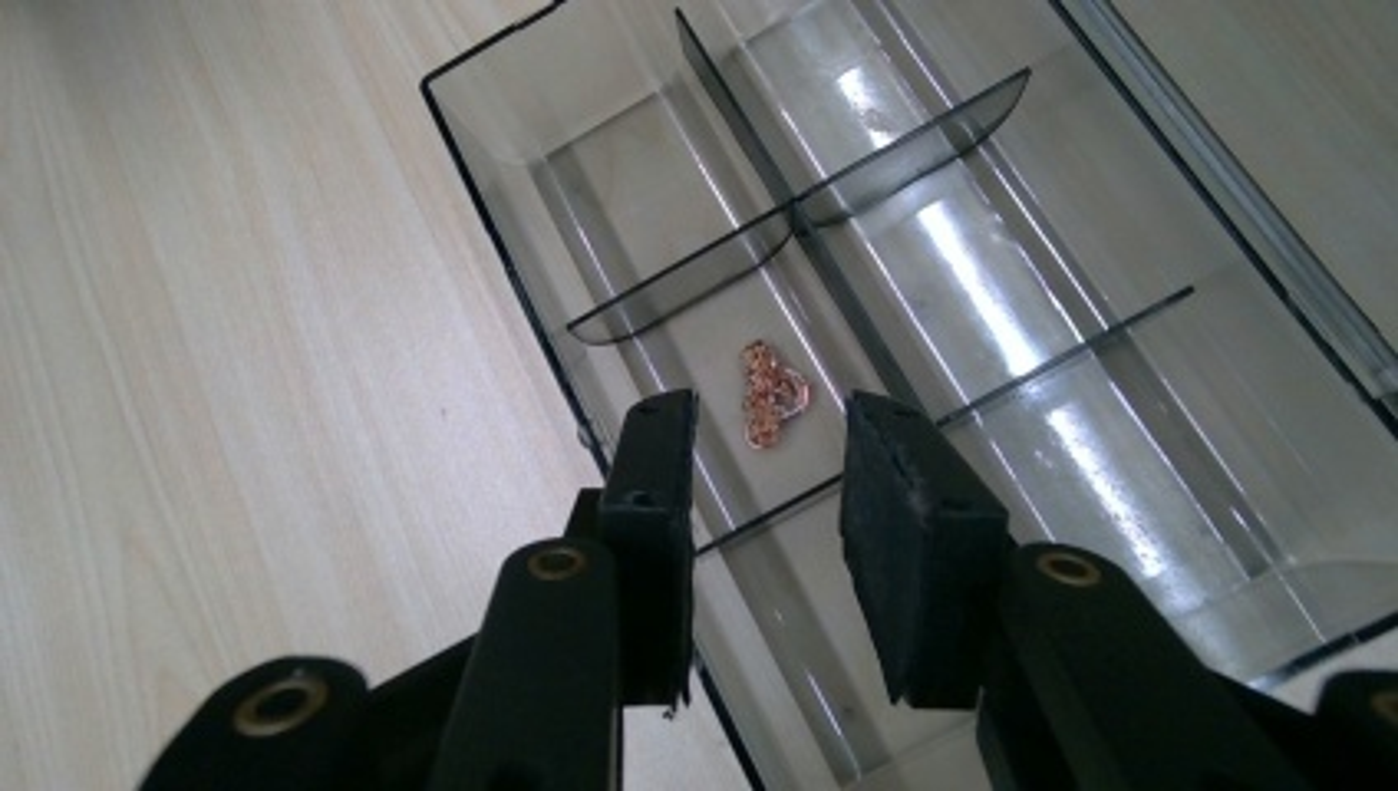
How long is the small copper-coloured trinket in actual size? I need it in inches. Tell me briefly.
Around 0.9 in long.
Give me the width of the small copper-coloured trinket, please. I need it in inches. Tell me briefly.
Around 0.6 in, I'd say.
